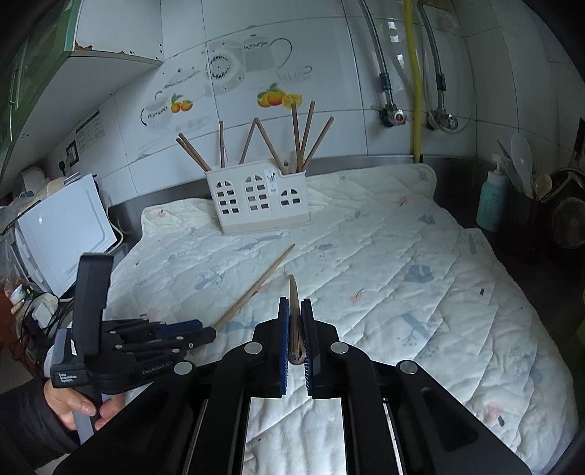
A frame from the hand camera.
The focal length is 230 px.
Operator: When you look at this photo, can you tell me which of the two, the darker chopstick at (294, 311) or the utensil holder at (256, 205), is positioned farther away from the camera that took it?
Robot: the utensil holder
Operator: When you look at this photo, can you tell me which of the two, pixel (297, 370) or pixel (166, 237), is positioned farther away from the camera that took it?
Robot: pixel (166, 237)
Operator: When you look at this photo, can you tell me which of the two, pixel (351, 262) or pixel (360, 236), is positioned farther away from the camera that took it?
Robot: pixel (360, 236)
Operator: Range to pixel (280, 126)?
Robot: ~0.452 m
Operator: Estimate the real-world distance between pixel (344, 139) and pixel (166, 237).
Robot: ~0.492 m
